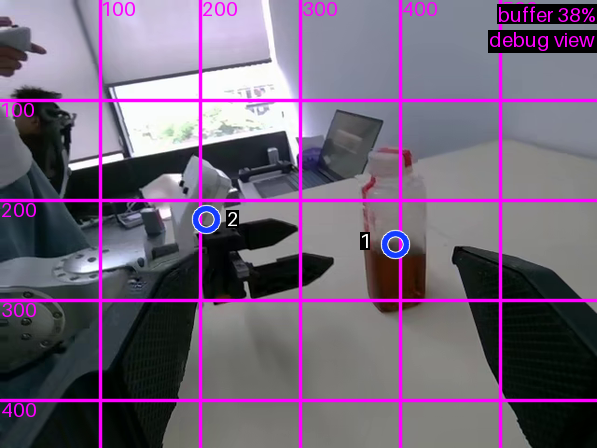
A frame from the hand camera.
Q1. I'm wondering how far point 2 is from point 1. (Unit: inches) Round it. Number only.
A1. 7

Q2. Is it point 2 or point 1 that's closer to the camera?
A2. point 2

